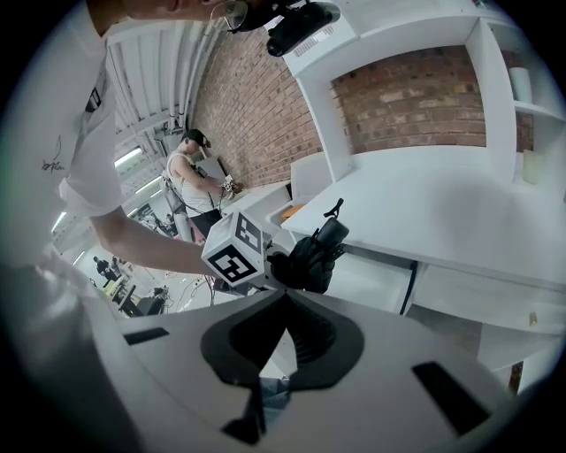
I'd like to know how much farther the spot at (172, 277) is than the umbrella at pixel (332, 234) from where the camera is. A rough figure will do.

1904mm

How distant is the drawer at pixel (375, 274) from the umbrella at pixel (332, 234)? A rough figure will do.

264mm

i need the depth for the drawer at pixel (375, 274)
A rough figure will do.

336mm

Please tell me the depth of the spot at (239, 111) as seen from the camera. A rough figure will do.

1137mm

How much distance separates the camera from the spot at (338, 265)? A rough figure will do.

447mm

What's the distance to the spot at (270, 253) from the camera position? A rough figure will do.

247mm

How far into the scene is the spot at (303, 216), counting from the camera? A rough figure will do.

442mm

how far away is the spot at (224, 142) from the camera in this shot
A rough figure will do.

1736mm

